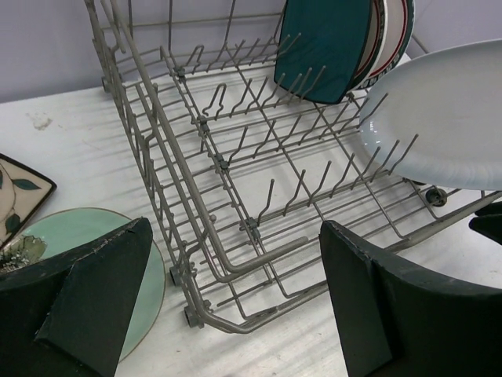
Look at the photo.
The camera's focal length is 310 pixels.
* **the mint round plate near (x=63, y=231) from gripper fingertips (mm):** 336
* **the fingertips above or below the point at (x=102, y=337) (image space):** above
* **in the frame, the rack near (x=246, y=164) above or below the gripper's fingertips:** above
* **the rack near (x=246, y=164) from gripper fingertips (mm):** 358
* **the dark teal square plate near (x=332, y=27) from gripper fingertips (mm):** 441
